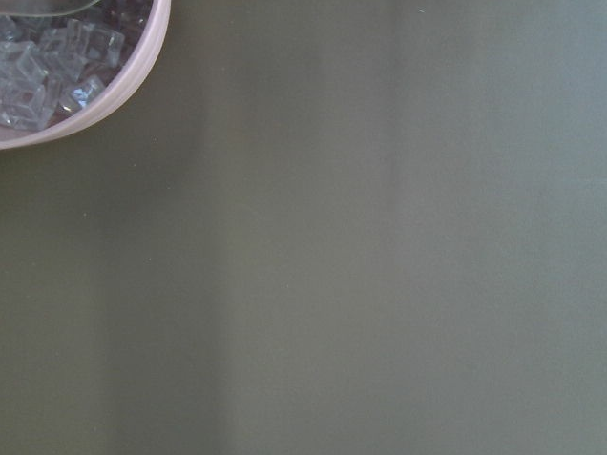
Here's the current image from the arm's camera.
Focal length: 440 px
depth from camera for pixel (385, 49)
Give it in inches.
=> 12.4 in
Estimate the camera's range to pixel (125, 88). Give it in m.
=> 0.243 m
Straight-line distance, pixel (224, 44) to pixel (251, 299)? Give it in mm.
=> 185 mm
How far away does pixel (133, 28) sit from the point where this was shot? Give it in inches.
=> 10.2 in
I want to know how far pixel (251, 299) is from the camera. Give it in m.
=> 0.329 m
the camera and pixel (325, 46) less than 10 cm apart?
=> no
